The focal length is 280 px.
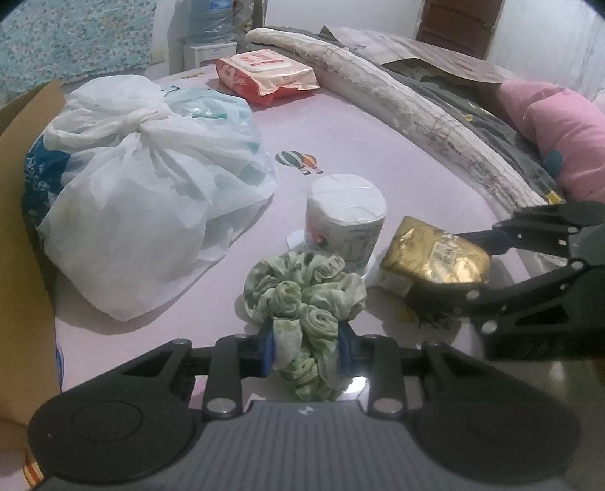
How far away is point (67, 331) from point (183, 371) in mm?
148

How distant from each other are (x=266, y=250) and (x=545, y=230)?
0.211 meters

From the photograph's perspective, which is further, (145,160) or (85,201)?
(145,160)

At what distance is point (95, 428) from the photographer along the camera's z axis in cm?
4.2

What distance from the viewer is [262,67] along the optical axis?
1.186ft

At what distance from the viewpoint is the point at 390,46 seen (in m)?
0.480

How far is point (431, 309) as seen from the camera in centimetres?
16.7

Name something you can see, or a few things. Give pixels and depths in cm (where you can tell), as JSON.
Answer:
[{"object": "wrapped tissue roll", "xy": [346, 219], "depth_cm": 15.6}, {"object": "lilac bed", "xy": [340, 125], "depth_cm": 33.6}, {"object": "green-and-white scrunchie", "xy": [303, 302], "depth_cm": 14.1}, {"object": "pink pillow", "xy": [560, 144]}]

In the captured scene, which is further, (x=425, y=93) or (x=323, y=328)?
(x=425, y=93)

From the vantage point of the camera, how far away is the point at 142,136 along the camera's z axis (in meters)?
0.144

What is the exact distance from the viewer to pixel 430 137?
298 mm

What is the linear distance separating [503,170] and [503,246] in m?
0.133

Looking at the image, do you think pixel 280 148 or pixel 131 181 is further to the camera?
pixel 280 148

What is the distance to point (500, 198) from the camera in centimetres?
25.2

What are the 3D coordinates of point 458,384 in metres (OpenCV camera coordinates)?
(0.041, 0.034, 0.064)

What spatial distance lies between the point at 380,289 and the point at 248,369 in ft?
0.404

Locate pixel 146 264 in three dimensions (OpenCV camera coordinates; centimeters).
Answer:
(-9.4, 0.3, 14.7)

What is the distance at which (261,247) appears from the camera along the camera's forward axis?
8.31 inches
